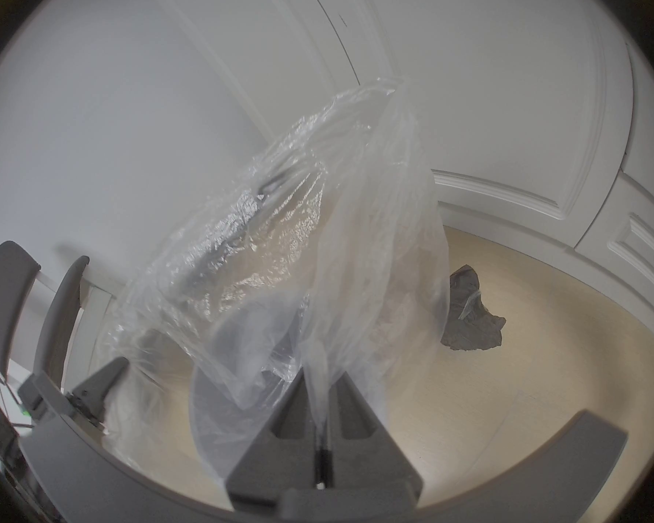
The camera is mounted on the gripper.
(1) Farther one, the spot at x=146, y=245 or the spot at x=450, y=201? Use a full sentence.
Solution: Between the spot at x=146, y=245 and the spot at x=450, y=201, the greater distance from the camera belongs to the spot at x=146, y=245.
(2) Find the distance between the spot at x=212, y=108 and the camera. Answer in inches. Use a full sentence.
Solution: The spot at x=212, y=108 has a depth from the camera of 20 inches.
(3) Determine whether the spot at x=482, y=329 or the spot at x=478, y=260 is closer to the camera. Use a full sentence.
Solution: In the comparison between the spot at x=482, y=329 and the spot at x=478, y=260, the closer to the camera is the spot at x=482, y=329.
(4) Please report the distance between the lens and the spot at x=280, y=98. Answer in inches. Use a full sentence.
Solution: In camera coordinates, the spot at x=280, y=98 has a depth of 14 inches.
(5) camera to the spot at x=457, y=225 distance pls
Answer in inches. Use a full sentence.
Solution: In camera coordinates, the spot at x=457, y=225 has a depth of 15 inches.
